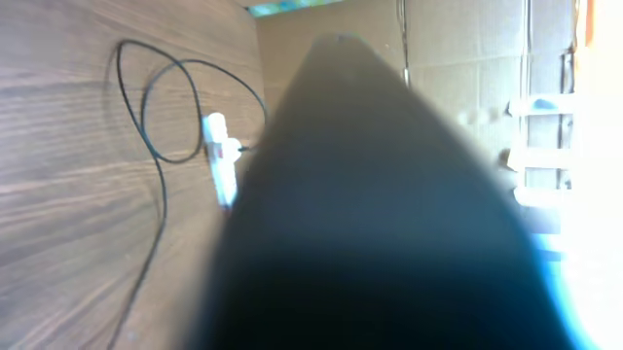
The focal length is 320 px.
[request] How far off is pixel (x=117, y=74) from whoever took this picture? (in millimeters)
[reply] 475mm
[request] If I'm looking through this camera, how far away is pixel (x=105, y=219)? (in millimeters)
[reply] 443mm
[request] What's farther from the viewpoint: pixel (x=140, y=141) or pixel (x=94, y=203)?
[reply] Pixel (x=140, y=141)
[request] How much distance separates the camera from pixel (x=159, y=34)? (in millimeters)
[reply] 568mm
